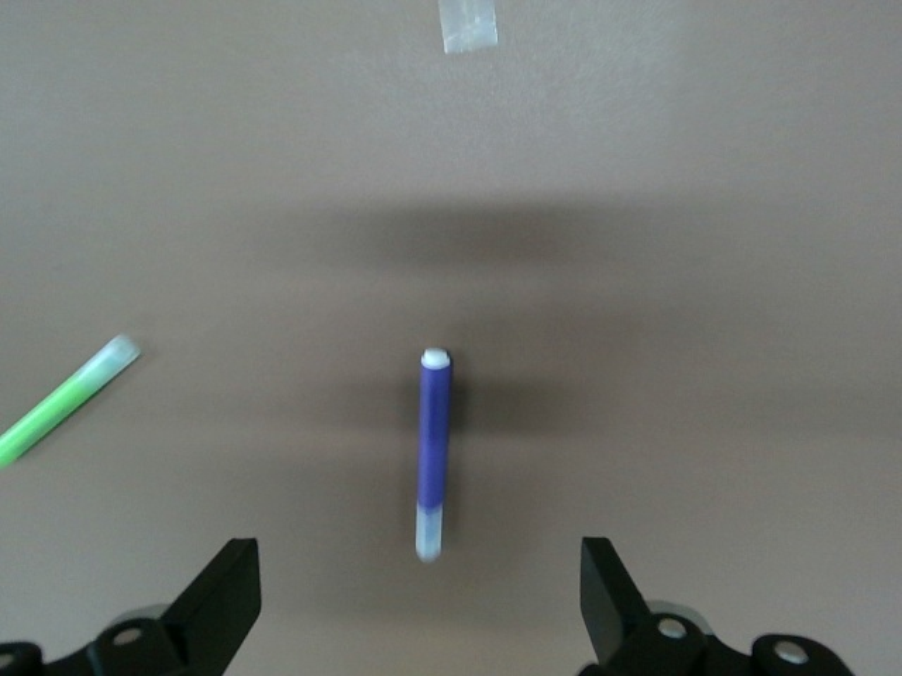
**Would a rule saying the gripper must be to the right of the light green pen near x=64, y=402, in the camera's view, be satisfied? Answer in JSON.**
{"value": "yes"}

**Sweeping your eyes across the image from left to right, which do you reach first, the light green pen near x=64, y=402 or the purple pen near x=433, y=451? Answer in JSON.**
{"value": "the light green pen"}

